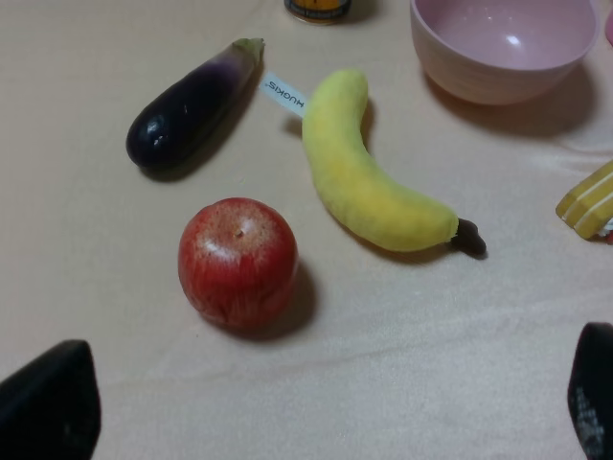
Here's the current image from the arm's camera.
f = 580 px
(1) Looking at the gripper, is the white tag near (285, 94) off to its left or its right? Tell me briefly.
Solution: Left, judging by the image.
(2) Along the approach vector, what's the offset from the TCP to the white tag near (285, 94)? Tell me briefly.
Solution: The white tag near (285, 94) is 345 mm ahead.
